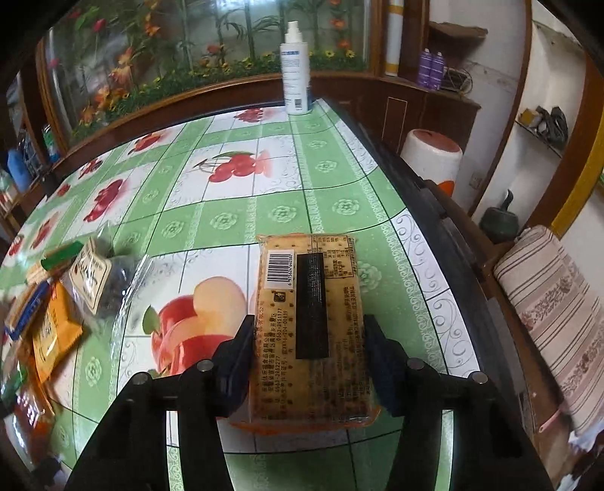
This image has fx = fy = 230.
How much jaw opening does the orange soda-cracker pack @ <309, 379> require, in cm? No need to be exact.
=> 5 cm.
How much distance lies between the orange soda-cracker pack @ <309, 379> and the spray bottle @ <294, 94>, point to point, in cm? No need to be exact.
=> 39 cm.
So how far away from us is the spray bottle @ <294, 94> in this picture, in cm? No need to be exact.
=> 31 cm.
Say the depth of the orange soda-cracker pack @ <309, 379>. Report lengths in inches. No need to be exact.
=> 3 in.
